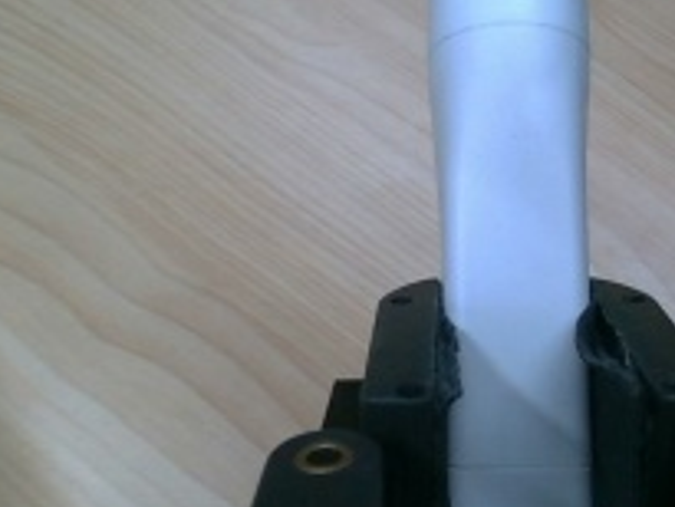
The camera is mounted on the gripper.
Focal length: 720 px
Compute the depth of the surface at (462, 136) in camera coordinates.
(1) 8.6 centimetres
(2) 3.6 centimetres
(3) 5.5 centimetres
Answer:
(1) 8.6 centimetres
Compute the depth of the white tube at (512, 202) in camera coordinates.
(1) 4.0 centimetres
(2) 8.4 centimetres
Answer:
(2) 8.4 centimetres
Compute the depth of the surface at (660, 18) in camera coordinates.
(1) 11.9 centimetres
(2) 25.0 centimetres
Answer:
(2) 25.0 centimetres
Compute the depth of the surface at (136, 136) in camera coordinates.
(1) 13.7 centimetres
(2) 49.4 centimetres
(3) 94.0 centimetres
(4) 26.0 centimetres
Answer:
(4) 26.0 centimetres
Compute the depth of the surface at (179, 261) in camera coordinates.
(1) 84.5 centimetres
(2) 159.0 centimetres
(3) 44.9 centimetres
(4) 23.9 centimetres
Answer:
(4) 23.9 centimetres
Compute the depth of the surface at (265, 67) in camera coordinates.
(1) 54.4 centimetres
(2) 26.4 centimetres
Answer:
(2) 26.4 centimetres
